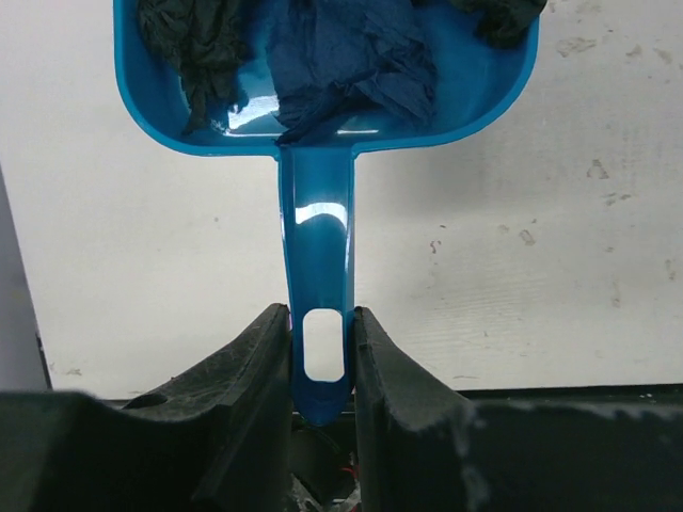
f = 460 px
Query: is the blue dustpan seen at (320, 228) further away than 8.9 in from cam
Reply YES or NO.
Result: NO
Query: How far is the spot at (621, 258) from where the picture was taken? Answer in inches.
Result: 11.9 in
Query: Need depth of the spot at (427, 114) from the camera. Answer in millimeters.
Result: 126 mm
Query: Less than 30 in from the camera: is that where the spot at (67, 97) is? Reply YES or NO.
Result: YES
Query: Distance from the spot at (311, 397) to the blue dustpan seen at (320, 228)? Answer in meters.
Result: 0.048 m
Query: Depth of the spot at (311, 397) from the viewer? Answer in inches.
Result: 5.1 in
